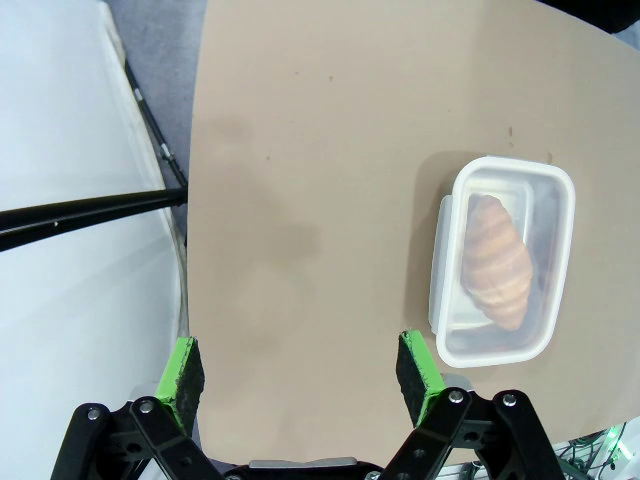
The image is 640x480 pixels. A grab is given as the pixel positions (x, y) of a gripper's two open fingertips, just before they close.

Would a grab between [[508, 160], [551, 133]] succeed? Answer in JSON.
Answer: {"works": false, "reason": "finger_hits_object"}

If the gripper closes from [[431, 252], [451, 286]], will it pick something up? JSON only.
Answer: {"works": false, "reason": "off_balance"}

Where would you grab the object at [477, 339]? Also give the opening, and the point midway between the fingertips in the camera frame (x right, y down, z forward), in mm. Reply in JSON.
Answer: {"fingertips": [[463, 283], [534, 253]], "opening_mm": 90, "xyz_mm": [199, 22, 348]}

